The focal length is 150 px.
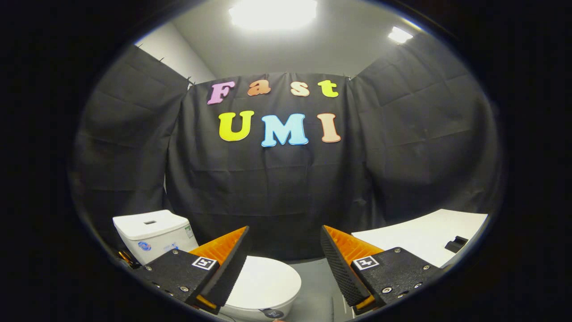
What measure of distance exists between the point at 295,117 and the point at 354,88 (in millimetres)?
761

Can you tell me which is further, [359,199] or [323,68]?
[323,68]

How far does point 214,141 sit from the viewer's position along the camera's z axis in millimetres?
1055

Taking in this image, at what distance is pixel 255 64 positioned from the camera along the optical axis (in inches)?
77.40

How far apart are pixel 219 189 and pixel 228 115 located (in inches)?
28.07

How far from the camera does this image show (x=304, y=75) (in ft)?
4.125

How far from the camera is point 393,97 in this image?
78.9 cm

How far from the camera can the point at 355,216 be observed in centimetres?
101.6

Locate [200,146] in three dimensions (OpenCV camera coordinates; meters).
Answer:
(-0.736, -0.192, 1.035)

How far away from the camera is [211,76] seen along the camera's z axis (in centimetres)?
202.3

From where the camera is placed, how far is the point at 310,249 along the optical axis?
97.0 cm

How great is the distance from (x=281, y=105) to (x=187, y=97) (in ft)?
3.369

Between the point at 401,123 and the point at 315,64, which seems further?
the point at 315,64

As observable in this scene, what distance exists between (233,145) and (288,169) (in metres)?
0.475

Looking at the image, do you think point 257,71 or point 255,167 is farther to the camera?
point 257,71

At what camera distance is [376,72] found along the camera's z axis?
2.909ft

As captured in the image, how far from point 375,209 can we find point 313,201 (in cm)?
49.6

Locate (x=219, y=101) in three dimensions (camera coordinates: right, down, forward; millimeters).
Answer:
(-661, -701, 1136)

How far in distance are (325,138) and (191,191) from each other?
1.171 m

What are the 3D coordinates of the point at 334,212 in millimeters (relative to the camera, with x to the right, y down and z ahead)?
(340, 394, 1027)

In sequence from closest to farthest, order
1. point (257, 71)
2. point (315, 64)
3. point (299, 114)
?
point (299, 114)
point (315, 64)
point (257, 71)

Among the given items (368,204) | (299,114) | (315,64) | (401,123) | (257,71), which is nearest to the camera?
(401,123)

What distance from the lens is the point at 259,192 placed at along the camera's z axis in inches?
39.21
